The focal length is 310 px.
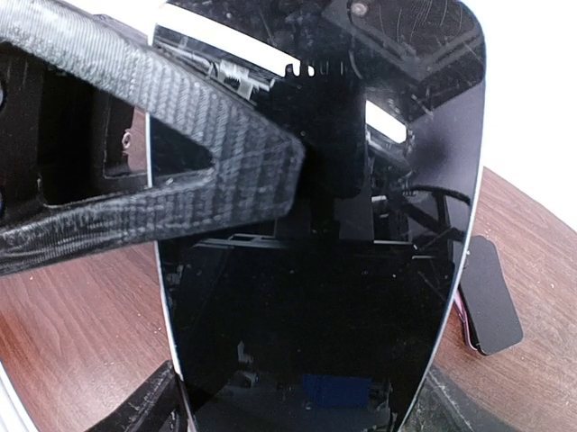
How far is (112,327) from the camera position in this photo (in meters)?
0.27

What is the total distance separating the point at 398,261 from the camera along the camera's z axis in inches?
2.40

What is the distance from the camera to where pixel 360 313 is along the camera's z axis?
6.5 cm

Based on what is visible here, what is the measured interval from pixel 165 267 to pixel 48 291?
0.35 meters

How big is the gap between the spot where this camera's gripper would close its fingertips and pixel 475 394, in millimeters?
285

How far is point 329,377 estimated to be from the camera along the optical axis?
0.07 m

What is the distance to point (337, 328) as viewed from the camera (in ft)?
0.22

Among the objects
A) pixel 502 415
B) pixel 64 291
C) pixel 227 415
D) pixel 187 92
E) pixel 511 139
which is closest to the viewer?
pixel 187 92

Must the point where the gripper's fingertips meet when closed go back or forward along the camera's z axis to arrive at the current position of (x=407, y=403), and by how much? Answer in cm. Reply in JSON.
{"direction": "back", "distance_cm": 2.2}

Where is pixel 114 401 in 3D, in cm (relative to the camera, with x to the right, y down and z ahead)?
(-17.3, 18.3, 22.4)

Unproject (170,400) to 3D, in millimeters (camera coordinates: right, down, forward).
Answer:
(-32, 49, 66)

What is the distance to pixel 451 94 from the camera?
0.05 m

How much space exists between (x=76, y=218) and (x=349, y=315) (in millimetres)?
60

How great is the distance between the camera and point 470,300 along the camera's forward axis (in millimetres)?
291

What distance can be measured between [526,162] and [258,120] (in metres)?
0.57

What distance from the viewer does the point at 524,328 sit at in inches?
11.48

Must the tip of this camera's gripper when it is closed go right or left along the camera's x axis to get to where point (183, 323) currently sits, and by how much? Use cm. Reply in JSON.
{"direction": "left", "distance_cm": 2.8}

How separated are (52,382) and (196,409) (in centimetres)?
29.3

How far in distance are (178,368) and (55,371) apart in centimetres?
29.9

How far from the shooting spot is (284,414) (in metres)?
0.07

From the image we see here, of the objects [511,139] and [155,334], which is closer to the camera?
[155,334]

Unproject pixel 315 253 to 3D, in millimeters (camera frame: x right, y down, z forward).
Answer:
(5, 8, 62)

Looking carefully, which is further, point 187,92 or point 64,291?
point 64,291

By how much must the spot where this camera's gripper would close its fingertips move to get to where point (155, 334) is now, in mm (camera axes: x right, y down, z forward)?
(-140, 67, 179)

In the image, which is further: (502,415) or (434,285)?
(502,415)

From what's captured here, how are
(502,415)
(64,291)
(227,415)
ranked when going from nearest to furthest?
(227,415) → (502,415) → (64,291)

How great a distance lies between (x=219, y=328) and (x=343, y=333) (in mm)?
29
